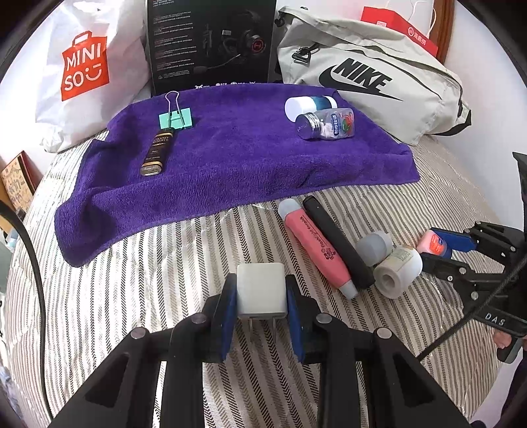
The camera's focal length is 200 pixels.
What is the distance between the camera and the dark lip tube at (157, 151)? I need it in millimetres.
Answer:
179 mm.
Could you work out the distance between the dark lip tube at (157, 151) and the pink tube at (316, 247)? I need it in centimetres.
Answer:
It comes to 17.7 cm.
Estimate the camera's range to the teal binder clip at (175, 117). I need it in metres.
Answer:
Roughly 0.211 m.
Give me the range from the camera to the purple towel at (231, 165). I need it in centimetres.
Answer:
It's 13.5 cm away.
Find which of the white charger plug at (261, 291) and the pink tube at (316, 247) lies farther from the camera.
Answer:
The pink tube lies farther out.
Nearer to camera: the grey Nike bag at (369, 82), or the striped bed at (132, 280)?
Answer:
The striped bed, it seems.
